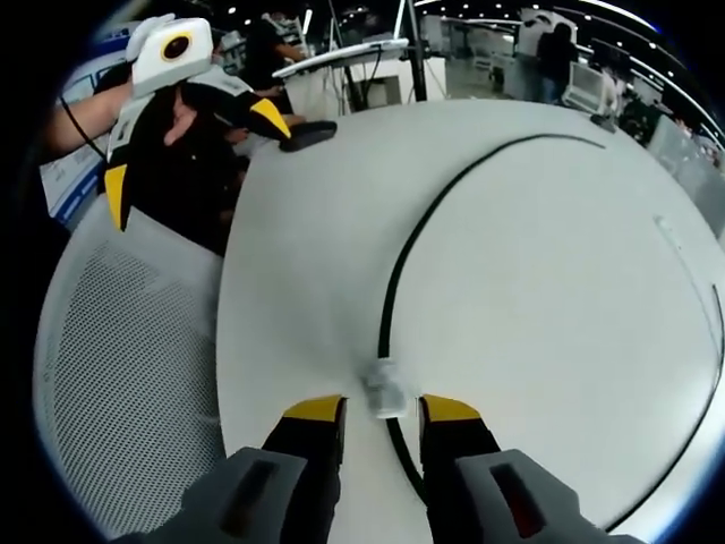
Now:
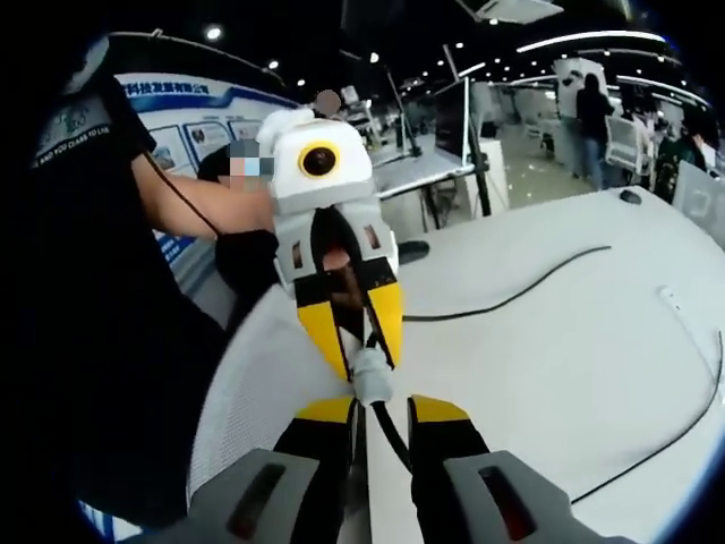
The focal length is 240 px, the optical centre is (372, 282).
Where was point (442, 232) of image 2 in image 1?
[359, 114]
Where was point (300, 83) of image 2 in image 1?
[231, 11]
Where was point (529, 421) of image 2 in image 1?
[528, 411]
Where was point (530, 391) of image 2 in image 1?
[526, 348]
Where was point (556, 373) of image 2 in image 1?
[565, 312]
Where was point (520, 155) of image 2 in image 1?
[464, 84]
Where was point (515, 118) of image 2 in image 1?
[465, 52]
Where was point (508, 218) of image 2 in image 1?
[448, 106]
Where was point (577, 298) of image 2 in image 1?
[566, 198]
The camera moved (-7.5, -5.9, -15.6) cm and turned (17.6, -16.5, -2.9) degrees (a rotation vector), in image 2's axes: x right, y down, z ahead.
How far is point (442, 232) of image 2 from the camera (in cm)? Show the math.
Match in image 1: (359, 114)
Lens distortion: too large to triangulate
Estimated depth ≈ 61.4 cm
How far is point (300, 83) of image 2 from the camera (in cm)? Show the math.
Match in image 1: (231, 11)
Lens distortion: too large to triangulate
Estimated depth ≈ 322.7 cm
